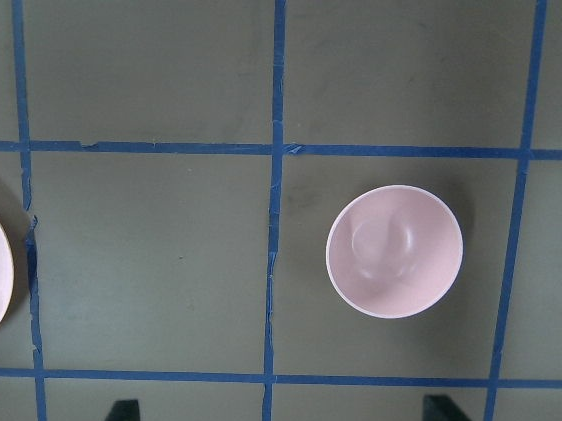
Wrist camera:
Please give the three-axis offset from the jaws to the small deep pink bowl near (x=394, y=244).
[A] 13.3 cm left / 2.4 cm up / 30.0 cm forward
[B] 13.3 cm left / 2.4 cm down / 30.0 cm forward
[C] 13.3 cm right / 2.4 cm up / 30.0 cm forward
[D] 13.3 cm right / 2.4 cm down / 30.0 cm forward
[C] 13.3 cm right / 2.4 cm up / 30.0 cm forward
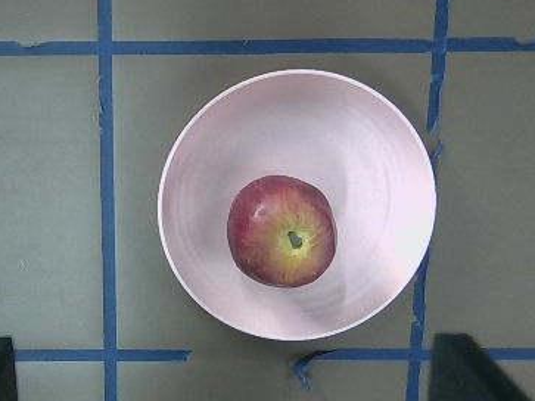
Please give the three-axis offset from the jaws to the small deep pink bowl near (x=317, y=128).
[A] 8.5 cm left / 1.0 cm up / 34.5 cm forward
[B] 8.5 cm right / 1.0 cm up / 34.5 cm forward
[B] 8.5 cm right / 1.0 cm up / 34.5 cm forward
